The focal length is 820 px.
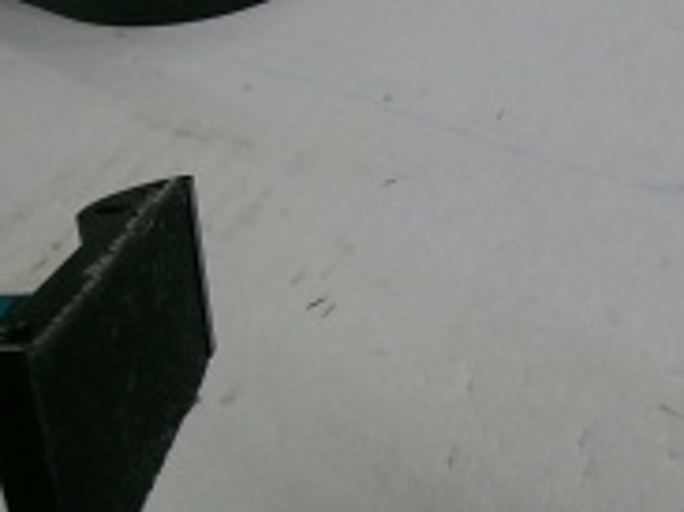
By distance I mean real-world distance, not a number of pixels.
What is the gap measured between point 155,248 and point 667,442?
117mm

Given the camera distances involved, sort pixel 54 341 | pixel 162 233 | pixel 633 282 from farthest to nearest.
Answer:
pixel 633 282, pixel 162 233, pixel 54 341

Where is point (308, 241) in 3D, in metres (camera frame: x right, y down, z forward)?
(-0.008, -0.004, 0.223)

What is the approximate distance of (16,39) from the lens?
1.067ft

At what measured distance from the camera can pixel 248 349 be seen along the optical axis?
200 mm

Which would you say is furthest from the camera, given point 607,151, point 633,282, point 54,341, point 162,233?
point 607,151

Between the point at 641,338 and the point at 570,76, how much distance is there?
0.106m

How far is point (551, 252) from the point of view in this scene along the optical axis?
0.204 m

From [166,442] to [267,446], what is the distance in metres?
0.084

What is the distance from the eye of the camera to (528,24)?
278mm

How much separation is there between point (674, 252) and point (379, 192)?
0.270ft

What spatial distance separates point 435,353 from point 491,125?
8.6cm

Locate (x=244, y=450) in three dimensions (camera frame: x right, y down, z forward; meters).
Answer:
(-0.021, 0.043, 0.181)

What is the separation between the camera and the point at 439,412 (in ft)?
0.584

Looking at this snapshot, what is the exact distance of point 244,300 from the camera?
21.1 cm

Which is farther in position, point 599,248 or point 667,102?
point 667,102

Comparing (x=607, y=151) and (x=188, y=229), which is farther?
(x=607, y=151)

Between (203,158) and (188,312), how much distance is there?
0.154 metres

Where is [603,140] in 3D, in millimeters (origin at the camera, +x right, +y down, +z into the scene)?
(76, -34, 230)

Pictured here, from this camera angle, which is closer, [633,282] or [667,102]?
[633,282]

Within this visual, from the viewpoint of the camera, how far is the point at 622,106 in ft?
0.784

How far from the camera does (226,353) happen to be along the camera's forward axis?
201 millimetres

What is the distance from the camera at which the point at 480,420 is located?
0.175m
